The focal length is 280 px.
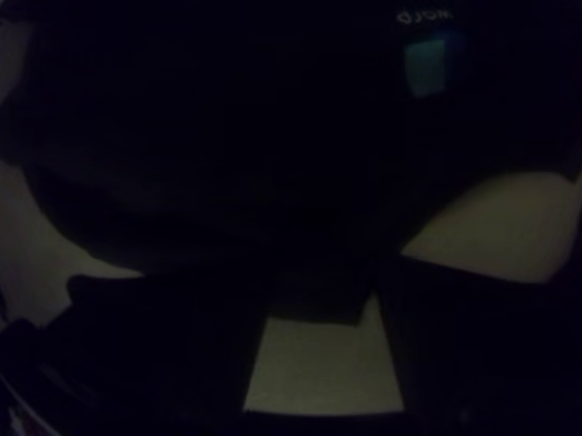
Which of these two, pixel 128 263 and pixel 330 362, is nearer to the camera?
pixel 128 263

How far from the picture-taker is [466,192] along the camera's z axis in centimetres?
10.9

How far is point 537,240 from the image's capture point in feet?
0.387

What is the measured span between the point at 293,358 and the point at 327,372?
23mm

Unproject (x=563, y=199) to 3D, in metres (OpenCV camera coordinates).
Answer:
(0.169, -0.005, 0.111)

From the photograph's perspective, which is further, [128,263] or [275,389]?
[275,389]

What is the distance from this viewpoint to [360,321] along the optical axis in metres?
0.132

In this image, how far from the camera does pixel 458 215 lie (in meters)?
0.118

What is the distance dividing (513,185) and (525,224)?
26 mm

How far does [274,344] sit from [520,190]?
15.8cm

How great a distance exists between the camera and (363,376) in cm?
14.1

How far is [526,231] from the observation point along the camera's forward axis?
11.7cm

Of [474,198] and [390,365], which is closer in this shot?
[474,198]

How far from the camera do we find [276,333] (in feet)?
0.447

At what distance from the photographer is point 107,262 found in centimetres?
11.1

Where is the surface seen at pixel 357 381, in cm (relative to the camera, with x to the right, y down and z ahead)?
(3.6, 9.9, 14.2)

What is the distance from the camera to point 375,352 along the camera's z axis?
0.137 m

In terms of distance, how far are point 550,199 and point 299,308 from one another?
0.158 metres

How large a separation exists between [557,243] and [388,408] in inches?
6.21

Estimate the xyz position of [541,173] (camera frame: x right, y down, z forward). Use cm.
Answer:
(14.2, -2.1, 10.9)

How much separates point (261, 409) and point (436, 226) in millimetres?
157
